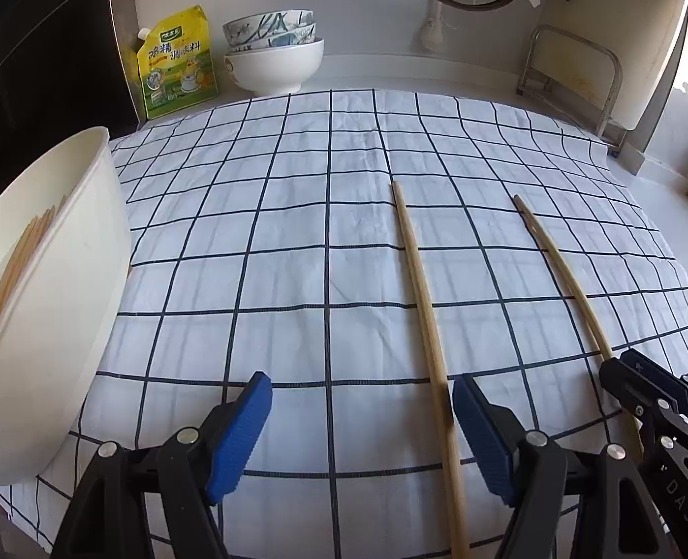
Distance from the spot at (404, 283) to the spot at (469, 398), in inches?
The actual distance between the spot at (469, 398) and the spot at (404, 283) is close to 2.9 in.
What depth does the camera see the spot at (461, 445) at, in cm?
In this image, the depth of the spot at (461, 445) is roughly 10.4 cm.
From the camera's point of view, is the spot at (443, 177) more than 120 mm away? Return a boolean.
true
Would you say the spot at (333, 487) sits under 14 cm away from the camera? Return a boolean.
true
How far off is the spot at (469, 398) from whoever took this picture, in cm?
From the lens, the spot at (469, 398) is about 9.2 cm away.
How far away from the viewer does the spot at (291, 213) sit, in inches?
Seen from the camera, the spot at (291, 213) lies at a depth of 7.5 in.
